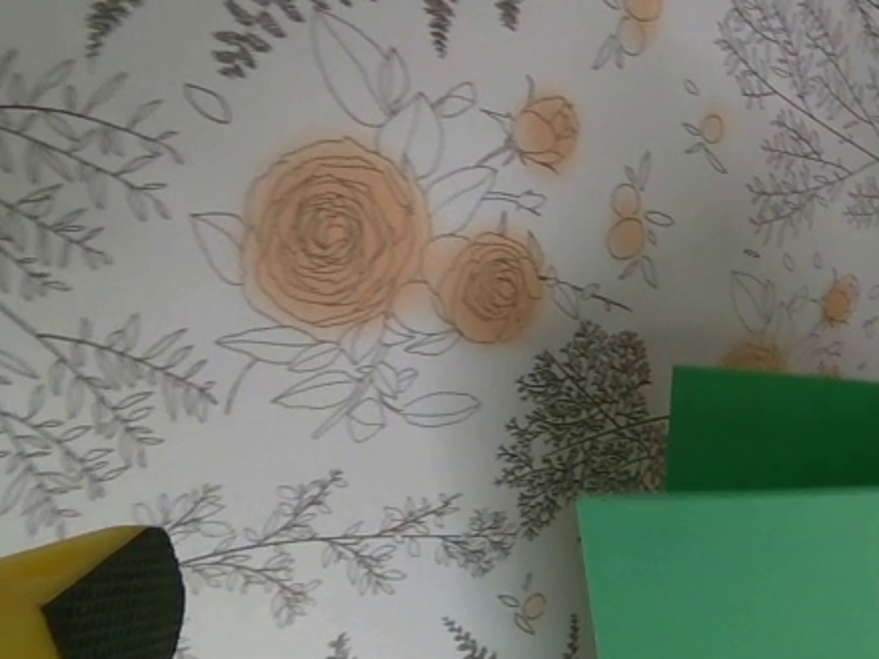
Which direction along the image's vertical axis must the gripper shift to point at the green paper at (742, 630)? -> That's a move down.
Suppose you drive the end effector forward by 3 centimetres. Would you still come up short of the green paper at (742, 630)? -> Yes
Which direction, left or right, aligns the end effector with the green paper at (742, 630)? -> Looks like right.
